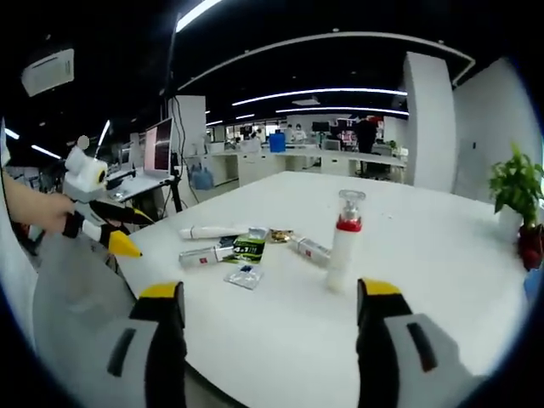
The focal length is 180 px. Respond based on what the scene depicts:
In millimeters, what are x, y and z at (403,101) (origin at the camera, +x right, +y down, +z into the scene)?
(4216, -3221, 3791)

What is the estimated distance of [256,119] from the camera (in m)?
5.532

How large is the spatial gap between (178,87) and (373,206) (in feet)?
16.314

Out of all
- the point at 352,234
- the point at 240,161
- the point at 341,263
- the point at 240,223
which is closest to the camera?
the point at 352,234

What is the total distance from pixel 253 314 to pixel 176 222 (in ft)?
1.455

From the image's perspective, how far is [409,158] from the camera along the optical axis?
83.80 inches

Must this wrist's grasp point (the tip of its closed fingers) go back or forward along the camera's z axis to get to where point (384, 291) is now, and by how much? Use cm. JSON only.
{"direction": "back", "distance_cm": 5.5}

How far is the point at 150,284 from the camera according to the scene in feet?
0.891

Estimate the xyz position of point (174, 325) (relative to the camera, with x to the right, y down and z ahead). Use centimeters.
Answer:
(-4.6, 5.8, 6.1)

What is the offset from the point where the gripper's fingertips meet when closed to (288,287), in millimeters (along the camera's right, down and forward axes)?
(20, 91, 155)

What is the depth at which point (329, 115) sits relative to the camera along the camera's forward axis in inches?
210.37

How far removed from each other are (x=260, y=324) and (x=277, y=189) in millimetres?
695

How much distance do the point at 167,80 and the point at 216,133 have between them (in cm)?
568.4

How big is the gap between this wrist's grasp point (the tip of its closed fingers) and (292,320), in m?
0.147

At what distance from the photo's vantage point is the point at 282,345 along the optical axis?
0.579 feet

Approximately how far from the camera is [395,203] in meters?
0.603

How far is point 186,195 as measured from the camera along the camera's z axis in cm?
212.7

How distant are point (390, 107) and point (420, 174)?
159.17 inches

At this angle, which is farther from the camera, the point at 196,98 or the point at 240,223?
the point at 196,98

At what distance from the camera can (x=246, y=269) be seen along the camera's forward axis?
330mm

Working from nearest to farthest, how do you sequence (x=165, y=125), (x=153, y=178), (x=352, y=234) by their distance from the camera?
(x=352, y=234), (x=165, y=125), (x=153, y=178)

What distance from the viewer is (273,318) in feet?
0.730

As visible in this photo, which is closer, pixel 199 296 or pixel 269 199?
pixel 199 296

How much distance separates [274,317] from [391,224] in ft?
1.447

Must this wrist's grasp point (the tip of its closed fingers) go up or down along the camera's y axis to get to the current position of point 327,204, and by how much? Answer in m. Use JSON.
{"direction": "up", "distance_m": 0.050}

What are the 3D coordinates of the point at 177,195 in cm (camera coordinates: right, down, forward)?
(-46.6, -3.5, 80.6)
